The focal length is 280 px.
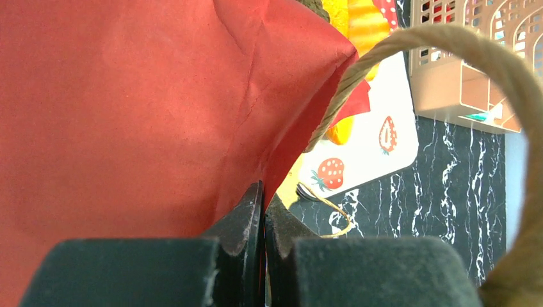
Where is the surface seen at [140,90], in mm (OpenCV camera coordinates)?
(-90, -47, 196)

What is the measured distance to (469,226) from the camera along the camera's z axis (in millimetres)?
578

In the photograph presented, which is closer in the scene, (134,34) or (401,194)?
(134,34)

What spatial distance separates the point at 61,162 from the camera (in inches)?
7.46

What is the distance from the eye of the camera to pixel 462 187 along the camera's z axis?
56.7 centimetres

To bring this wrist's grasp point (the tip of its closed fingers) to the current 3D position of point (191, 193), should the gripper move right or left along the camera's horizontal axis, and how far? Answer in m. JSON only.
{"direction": "left", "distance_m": 0.051}

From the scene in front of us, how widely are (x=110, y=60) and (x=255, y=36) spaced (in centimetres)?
10.5

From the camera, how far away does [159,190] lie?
19.3 cm

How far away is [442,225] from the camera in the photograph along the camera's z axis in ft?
1.746

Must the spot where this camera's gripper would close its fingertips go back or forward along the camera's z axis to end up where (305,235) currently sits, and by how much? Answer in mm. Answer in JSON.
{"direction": "back", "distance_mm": 68}

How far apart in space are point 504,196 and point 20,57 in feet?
2.908

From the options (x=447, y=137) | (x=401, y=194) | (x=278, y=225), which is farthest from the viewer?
(x=447, y=137)

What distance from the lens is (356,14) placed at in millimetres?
379

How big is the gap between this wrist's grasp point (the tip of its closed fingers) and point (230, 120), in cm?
7.0

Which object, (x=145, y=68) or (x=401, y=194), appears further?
(x=401, y=194)

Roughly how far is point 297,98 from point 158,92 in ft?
0.325

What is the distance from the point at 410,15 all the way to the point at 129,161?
536 millimetres

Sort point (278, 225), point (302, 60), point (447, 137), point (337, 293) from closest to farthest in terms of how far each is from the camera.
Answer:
1. point (337, 293)
2. point (278, 225)
3. point (302, 60)
4. point (447, 137)

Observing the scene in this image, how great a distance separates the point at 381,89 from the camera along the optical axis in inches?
17.80

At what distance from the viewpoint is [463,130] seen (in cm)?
57.2

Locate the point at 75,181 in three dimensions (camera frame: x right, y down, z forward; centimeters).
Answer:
(-13.2, 1.8, 19.0)

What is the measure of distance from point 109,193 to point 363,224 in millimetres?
368

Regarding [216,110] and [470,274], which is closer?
[216,110]

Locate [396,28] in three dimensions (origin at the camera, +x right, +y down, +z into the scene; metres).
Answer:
(0.217, -0.215, 0.460)

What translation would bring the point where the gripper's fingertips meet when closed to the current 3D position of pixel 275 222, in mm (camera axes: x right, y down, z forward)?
(5, 4, -56)

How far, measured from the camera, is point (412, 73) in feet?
1.601

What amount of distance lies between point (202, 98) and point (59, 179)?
0.371 ft
